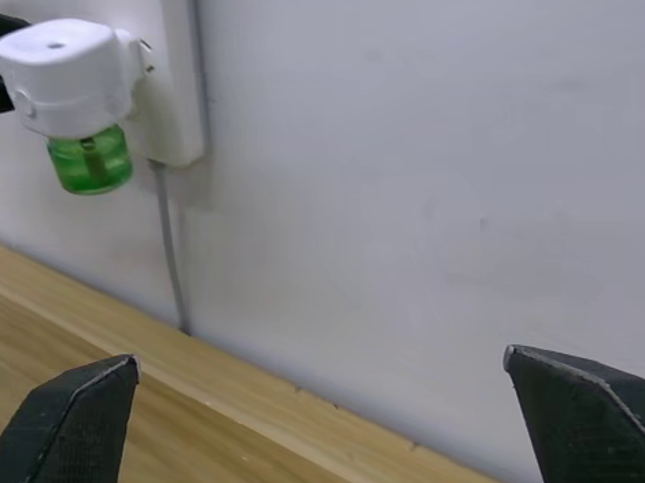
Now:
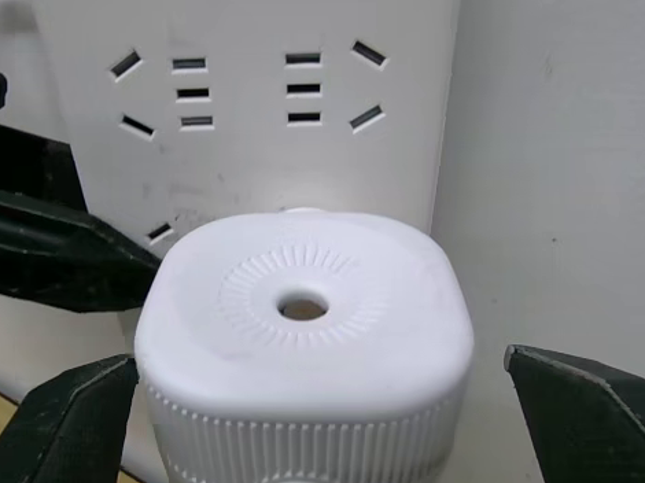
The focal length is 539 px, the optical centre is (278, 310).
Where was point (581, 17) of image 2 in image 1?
out of view
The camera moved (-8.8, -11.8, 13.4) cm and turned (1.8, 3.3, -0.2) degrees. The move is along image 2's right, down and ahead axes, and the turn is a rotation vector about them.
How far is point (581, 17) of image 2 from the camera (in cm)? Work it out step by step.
Same point in image 1: out of view, so can't triangulate
Depth by eye ≈ 14.4 cm
